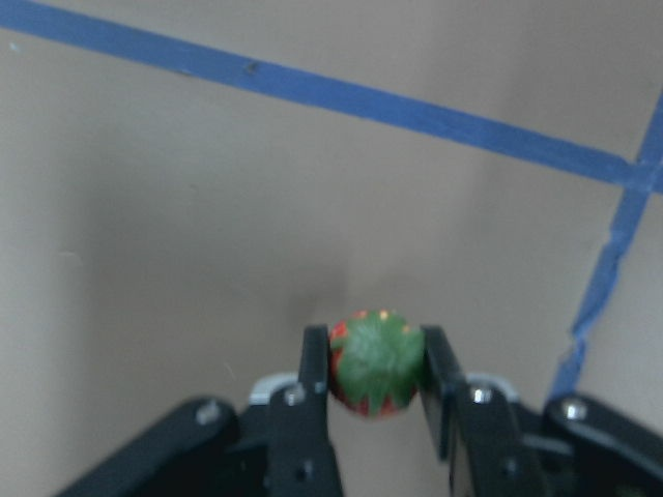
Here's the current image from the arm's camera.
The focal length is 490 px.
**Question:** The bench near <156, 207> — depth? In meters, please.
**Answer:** 0.166m

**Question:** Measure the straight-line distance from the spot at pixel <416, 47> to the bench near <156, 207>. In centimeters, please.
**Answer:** 10.1cm

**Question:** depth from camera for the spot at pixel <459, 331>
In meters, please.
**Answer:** 0.180m

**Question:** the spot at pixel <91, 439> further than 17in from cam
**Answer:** No

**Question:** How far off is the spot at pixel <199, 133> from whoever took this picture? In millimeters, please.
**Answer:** 160mm

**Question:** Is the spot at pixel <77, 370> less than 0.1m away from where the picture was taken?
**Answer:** No

